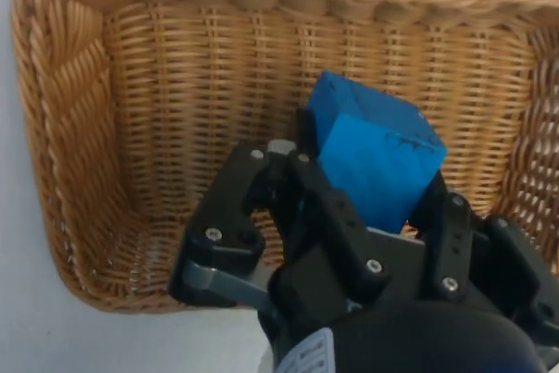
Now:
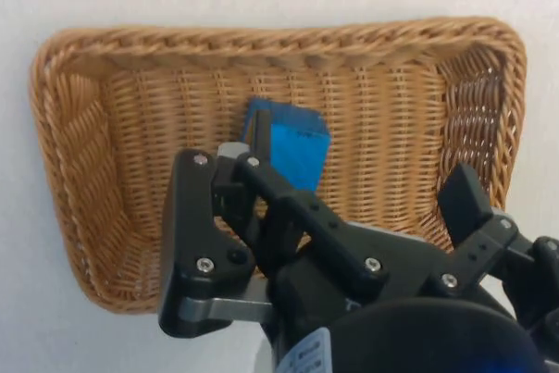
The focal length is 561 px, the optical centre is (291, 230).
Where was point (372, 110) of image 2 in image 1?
[442, 82]
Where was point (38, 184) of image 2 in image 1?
[13, 141]
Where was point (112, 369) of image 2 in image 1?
[91, 365]
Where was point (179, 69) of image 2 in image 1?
[208, 8]
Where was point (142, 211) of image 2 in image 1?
[142, 185]
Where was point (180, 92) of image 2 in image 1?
[207, 37]
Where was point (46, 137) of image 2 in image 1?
[30, 83]
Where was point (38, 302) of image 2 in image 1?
[6, 283]
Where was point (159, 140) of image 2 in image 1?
[173, 98]
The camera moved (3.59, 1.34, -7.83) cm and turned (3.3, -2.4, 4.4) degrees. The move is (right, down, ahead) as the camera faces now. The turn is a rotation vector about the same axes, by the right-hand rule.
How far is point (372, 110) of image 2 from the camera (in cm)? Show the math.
Match in image 1: (442, 82)
Lens distortion: small
With the camera's turn undone = (442, 82) rotated by (-3.3, 2.4, -4.4) degrees = (455, 103)
Parallax in x = 455 - 372 = 83 px
Pixels from centre = 455 - 291 = 164 px
Depth = (focal length × move right - pixels from centre × move ahead) / parallax = (561 × 3.59 - 164 × (-7.83)) / 83 = (2013.99 - (-1284.12)) / 83 = 3298.11 / 83 = 39.7 cm
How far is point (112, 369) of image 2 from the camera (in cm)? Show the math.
Match in image 1: (91, 365)
Lens distortion: small
With the camera's turn undone = (91, 365) rotated by (-3.3, 2.4, -4.4) degrees = (126, 412)
Parallax in y = 412 - 369 = 43 px
Pixels from centre = 412 - 230 = 182 px
Depth = (focal length × move down - pixels from centre × move ahead) / parallax = (561 × 1.34 - 182 × (-7.83)) / 43 = (751.74 - (-1425.06)) / 43 = 2176.8 / 43 = 50.6 cm
